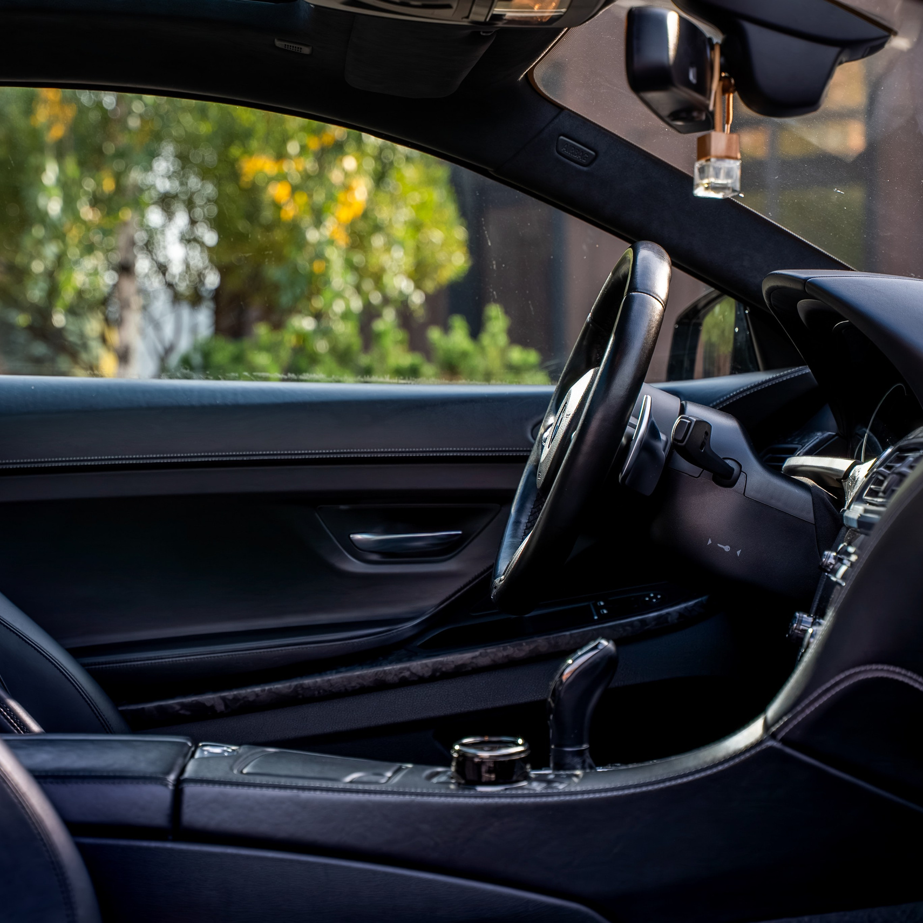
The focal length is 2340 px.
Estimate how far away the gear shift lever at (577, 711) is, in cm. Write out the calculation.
Endpoints: (596, 639), (566, 771)
True size: about 10.9 cm
Size in pixels = sqrt((596 - 566)^2 + (771 - 639)^2) = 135 px
Depth = focal length * true size / size in pixels = 2340 * 10.9 / 135 = 188.9 cm
